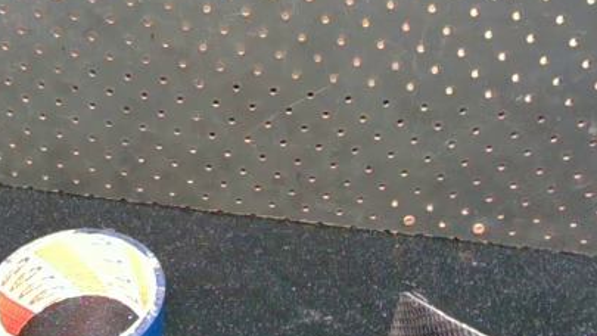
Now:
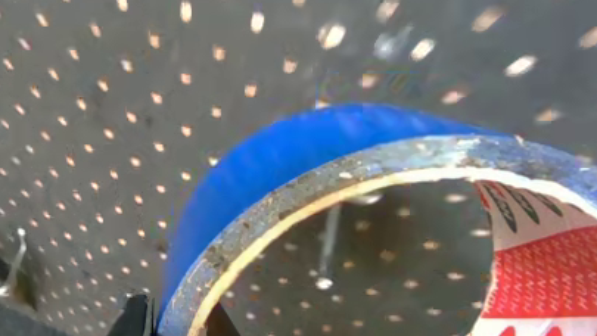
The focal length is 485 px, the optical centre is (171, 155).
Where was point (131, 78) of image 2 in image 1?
out of view
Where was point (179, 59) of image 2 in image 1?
out of view
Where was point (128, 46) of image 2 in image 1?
out of view
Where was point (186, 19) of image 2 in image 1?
out of view
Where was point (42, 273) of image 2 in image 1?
out of view
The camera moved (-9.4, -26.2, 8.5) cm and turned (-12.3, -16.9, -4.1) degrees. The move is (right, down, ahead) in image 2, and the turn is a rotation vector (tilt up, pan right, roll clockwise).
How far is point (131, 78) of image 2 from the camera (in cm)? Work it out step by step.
Match in image 1: out of view, so can't triangulate
Estimated depth: about 20.8 cm
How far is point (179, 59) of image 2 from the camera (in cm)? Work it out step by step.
Match in image 1: out of view, so can't triangulate
Estimated depth: about 19.2 cm
